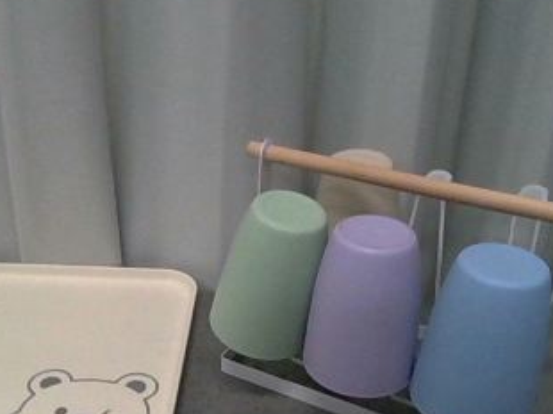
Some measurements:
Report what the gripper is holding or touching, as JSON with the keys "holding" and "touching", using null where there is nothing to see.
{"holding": null, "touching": null}
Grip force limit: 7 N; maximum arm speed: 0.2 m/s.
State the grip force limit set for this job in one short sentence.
The grip force limit is 7 N.
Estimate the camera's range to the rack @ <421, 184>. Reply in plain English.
The distance from the camera to the rack @ <421, 184> is 52.5 cm.
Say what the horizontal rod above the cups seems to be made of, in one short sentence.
The rod seems to be made of wood.
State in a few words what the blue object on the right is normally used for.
Holding drinks
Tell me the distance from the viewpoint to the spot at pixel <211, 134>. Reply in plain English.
From where the picture was taken, the spot at pixel <211, 134> is about 64.6 cm away.
